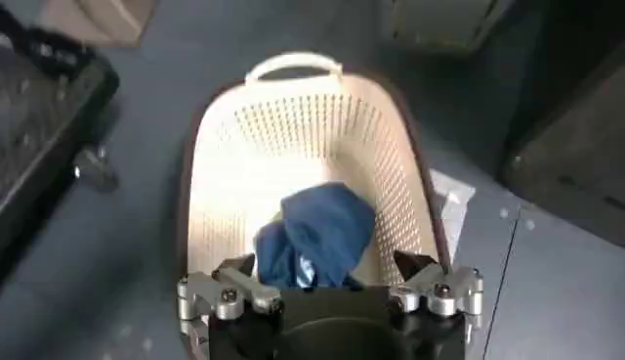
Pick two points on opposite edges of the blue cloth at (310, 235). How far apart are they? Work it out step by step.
Actual span ≈ 19.3 cm
Edges: (258, 237), (371, 233)
Span in the image = √((371 - 258)² + (237 - 233)²) = 113 px
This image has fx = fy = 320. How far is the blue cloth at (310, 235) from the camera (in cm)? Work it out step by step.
Depth = focal length · actual span / span in the image = 320 · 19.3 / 113 = 54.7 cm
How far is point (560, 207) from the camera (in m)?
0.574
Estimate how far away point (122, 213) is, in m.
0.639
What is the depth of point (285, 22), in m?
0.846
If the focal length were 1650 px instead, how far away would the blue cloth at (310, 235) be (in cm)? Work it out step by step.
Depth = focal length · actual span / span in the image = 1650 · 19.3 / 113 = 281.8 cm
